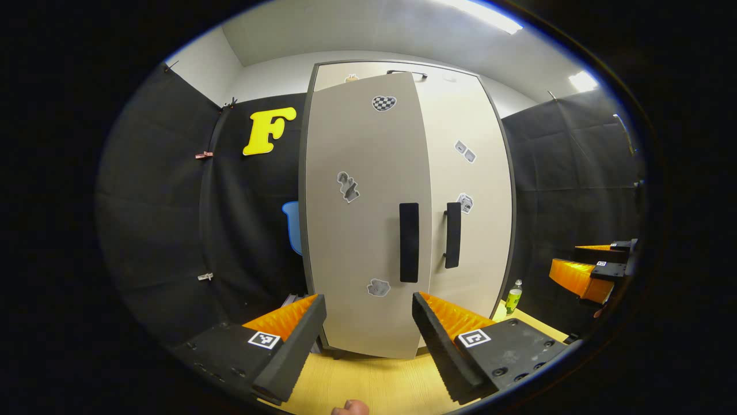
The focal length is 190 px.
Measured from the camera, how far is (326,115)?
1.211ft

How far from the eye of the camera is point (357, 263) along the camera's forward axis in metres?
0.35

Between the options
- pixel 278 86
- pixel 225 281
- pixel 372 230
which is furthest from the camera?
pixel 278 86

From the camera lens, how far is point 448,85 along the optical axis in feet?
1.20

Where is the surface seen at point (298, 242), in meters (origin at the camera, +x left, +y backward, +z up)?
(0.348, -0.854, -0.188)

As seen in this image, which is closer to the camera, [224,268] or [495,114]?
[495,114]

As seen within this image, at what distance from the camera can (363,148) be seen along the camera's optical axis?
342 millimetres

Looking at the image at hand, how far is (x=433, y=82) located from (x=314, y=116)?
0.34 meters

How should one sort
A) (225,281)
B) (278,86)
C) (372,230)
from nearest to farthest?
(372,230) → (225,281) → (278,86)

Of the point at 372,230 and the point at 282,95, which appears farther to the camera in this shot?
the point at 282,95

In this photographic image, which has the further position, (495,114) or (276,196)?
(276,196)

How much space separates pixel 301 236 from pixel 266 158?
69.4cm

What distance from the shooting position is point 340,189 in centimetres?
36.2

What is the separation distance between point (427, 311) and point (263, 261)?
0.94 m

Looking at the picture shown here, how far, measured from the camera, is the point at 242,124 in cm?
77.6

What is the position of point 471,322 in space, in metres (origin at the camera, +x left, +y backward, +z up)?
(-0.065, -0.081, -0.081)

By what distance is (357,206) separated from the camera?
0.35m

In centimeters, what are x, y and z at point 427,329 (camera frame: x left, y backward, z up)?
(-3.9, -9.4, -9.1)

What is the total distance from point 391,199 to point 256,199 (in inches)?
30.77

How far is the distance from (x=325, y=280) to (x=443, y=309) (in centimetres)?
32.4

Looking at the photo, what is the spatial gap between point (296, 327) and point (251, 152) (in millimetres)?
1022

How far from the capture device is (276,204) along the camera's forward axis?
0.84 m

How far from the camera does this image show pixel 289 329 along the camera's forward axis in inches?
3.21
